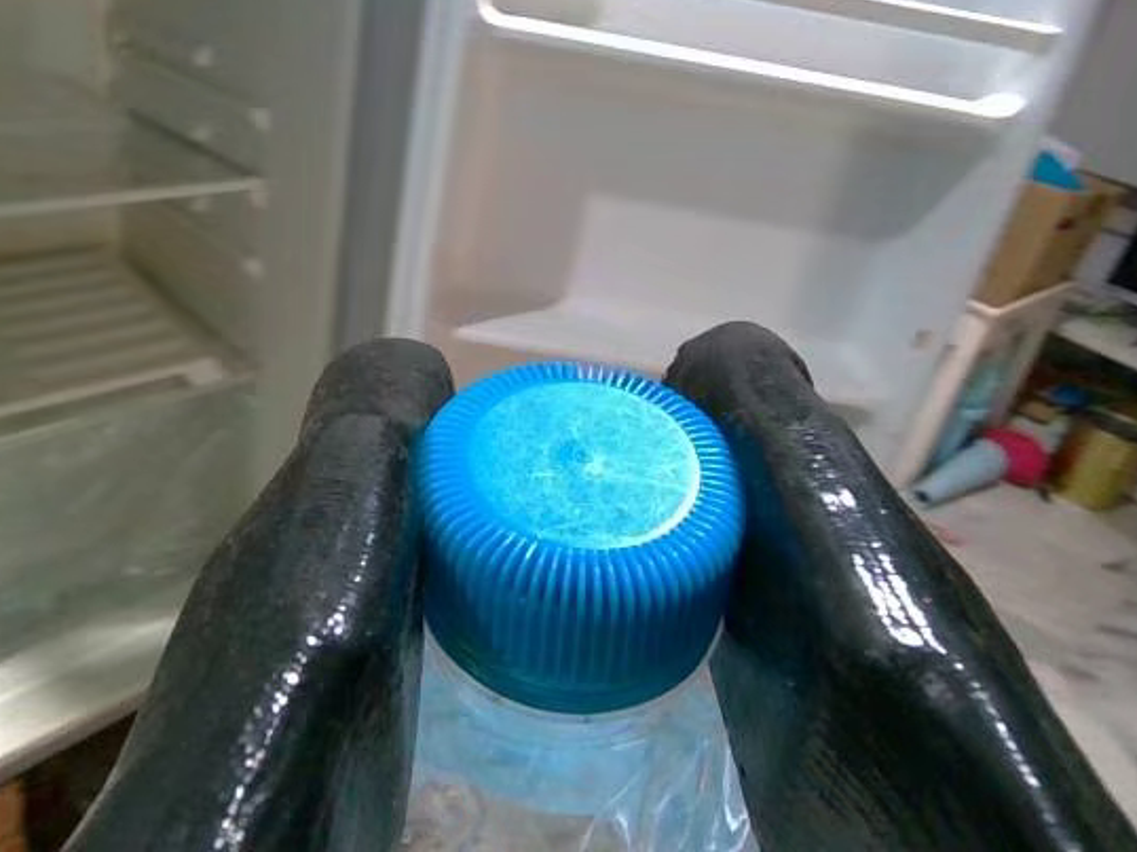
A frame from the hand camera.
Let's figure out how wide the blue cap is. [millimetres] Tell me briefly.
Answer:
Approximately 26 millimeters.
At what distance from the camera does the blue cap appear, in millimetres? Answer in a sentence.
Answer:
The camera is 72 millimeters from the blue cap.
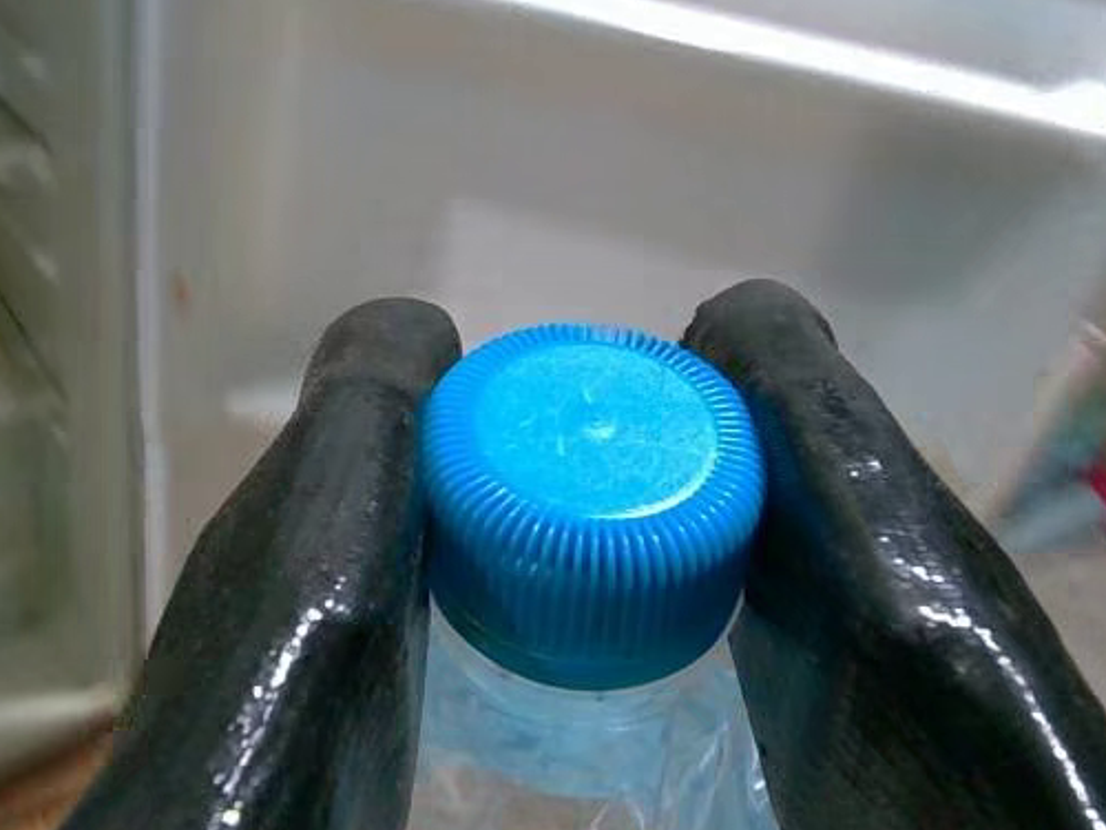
At what distance from the camera does the blue cap appear, in millimetres? Answer in a sentence.
Answer:
The camera is 72 millimeters from the blue cap.
